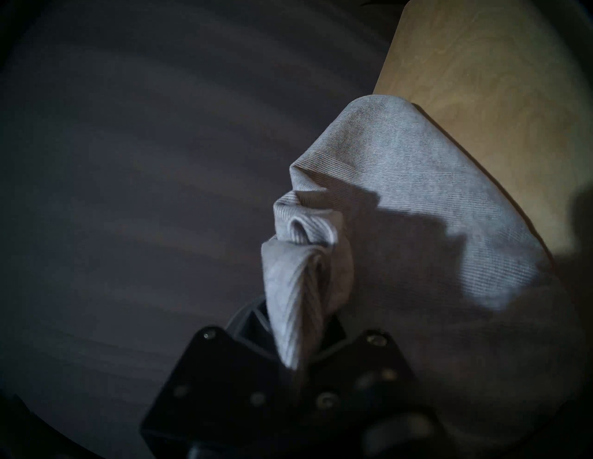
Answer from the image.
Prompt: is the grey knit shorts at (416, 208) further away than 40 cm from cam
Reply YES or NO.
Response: NO

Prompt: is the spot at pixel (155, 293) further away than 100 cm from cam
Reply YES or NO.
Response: NO

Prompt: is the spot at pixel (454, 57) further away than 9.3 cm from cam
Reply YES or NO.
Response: YES

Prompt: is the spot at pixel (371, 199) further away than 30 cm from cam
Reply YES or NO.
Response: NO

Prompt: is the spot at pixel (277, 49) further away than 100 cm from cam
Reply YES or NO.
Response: NO

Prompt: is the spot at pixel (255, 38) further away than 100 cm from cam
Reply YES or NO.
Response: NO

